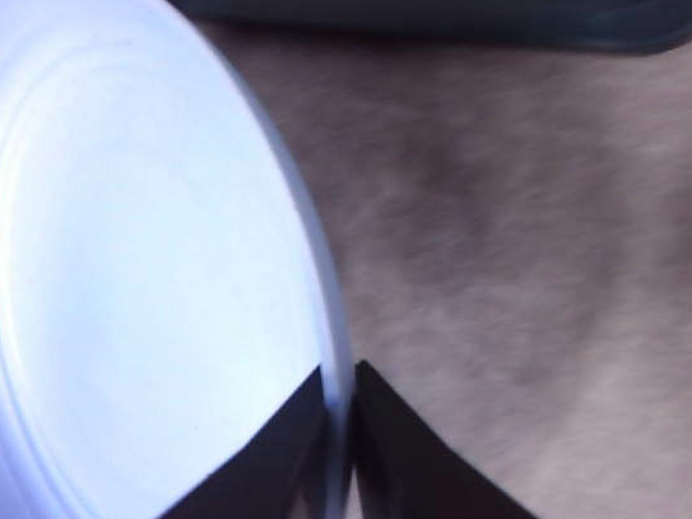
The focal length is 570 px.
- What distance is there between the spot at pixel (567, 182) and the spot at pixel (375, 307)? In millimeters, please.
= 75
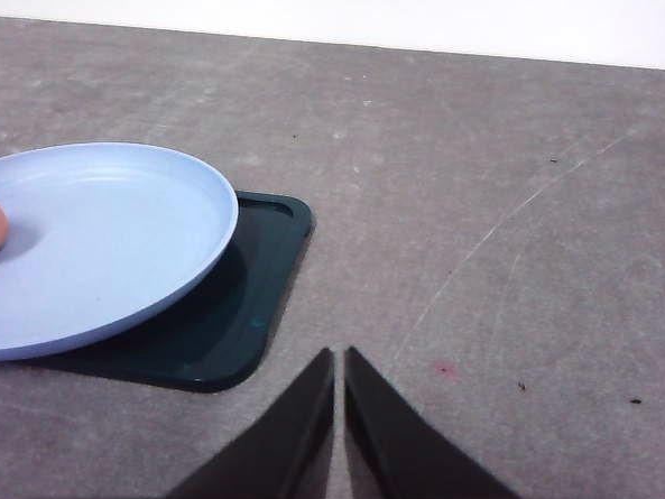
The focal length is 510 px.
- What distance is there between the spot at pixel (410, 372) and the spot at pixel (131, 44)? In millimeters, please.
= 590
